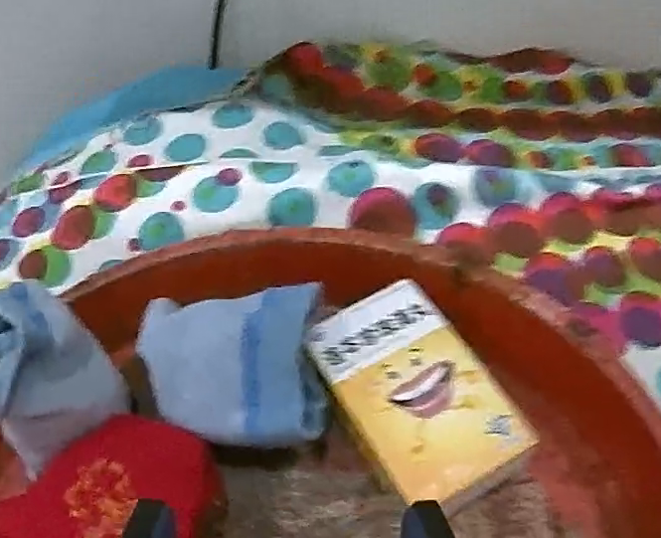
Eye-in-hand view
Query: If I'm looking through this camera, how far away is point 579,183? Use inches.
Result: Approx. 12.0 inches.
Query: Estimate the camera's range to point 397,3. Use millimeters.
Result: Approx. 364 millimeters.
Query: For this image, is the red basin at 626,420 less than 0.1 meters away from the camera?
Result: No.
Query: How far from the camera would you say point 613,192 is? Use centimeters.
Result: Approx. 30.5 centimeters.
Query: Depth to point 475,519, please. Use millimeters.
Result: Approx. 210 millimeters.
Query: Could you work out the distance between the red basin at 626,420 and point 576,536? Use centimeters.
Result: Approx. 4.8 centimeters.
